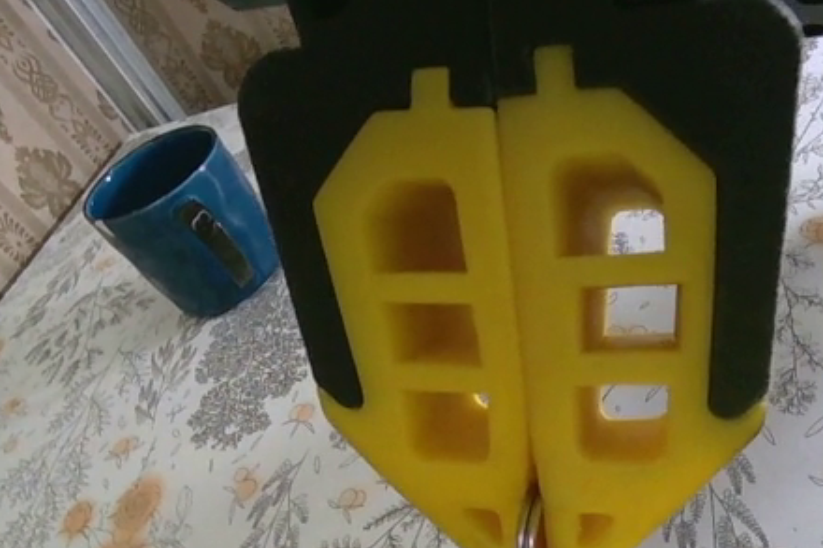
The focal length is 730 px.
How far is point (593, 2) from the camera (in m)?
0.062
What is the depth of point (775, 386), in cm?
28.8
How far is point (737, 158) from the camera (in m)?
0.065
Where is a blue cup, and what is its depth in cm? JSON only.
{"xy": [174, 204], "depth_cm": 39.6}
